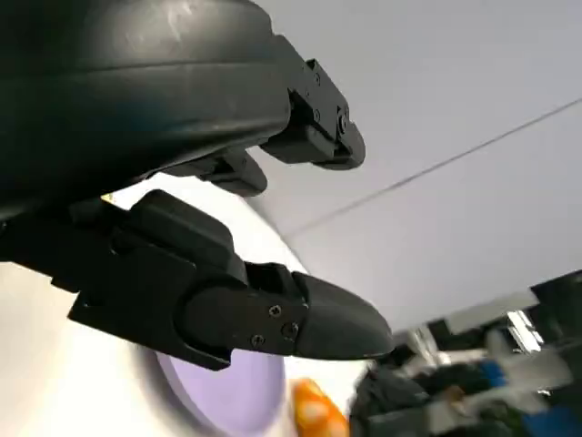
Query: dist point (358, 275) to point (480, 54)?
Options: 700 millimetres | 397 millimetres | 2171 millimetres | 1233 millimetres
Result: 397 millimetres
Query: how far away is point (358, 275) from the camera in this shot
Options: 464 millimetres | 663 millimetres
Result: 663 millimetres
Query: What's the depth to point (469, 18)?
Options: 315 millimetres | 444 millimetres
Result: 444 millimetres
